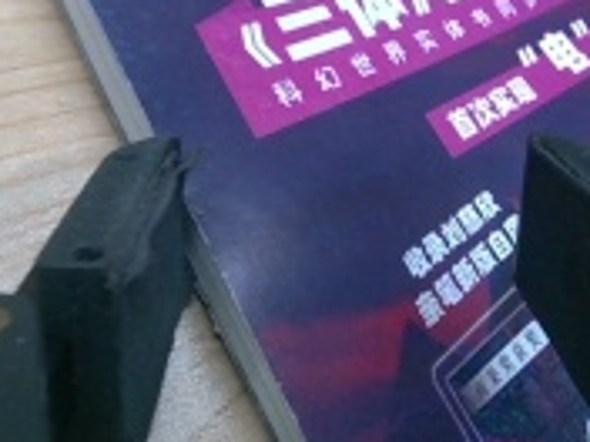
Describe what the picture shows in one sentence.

Two black gripper fingers are positioned over a dark blue and purple book or magazine with Chinese text, lying on a light wood-grain surface.

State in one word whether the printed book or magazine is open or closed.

Closed

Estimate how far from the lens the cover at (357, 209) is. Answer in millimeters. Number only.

119

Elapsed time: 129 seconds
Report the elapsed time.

The elapsed time is 129 seconds.

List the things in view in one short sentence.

A book or magazine with Chinese text, two black gripper fingers and a light wood-grain surface are in view.

